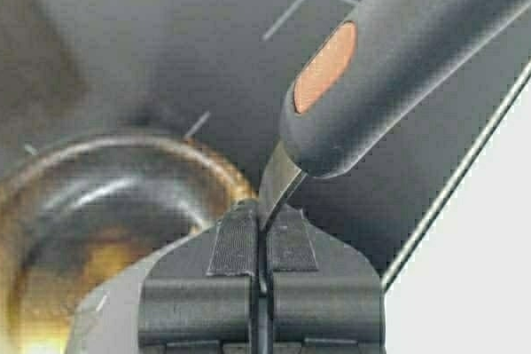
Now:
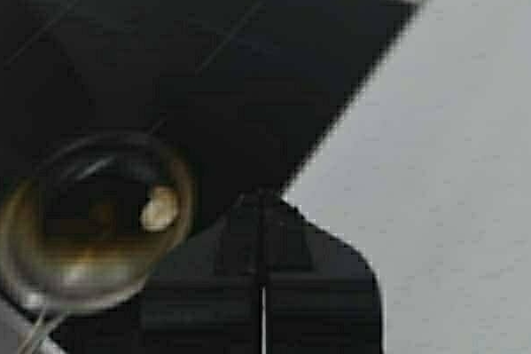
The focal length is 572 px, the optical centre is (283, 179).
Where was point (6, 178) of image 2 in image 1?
out of view
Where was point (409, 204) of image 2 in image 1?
out of view
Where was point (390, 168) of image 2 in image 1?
out of view
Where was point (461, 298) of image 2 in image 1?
out of view
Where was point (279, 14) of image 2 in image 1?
out of view
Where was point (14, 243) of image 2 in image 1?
out of view
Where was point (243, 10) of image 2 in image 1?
out of view
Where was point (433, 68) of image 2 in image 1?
out of view
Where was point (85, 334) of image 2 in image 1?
out of view
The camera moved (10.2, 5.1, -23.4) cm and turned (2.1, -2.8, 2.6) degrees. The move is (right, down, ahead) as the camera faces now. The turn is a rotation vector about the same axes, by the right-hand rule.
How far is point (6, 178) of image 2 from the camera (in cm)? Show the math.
In image 1: out of view, so can't triangulate
Depth ≈ 61.1 cm
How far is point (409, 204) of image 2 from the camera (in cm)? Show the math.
In image 1: out of view, so can't triangulate
Depth ≈ 54.7 cm
